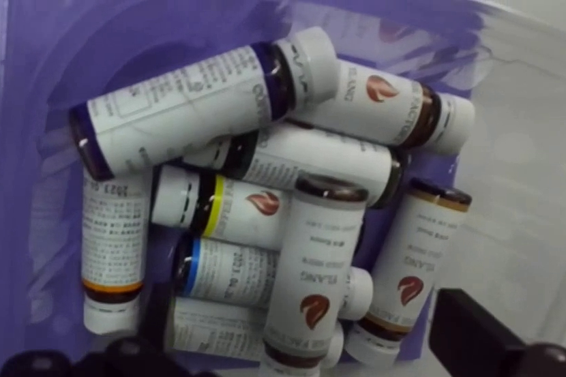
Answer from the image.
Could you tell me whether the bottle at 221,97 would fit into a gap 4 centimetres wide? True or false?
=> True
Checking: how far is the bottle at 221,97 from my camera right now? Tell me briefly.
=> Maybe 14.1 centimetres.
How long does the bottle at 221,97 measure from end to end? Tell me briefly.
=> Roughly 7.9 centimetres at its longest.
